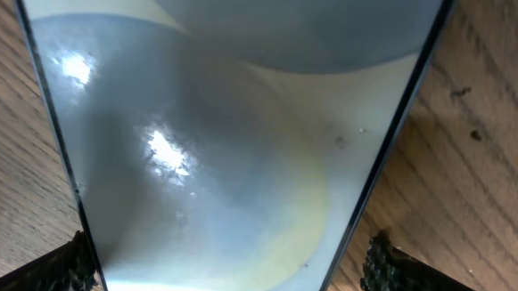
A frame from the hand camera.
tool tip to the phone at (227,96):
0.06 m.
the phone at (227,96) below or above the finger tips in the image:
Above.
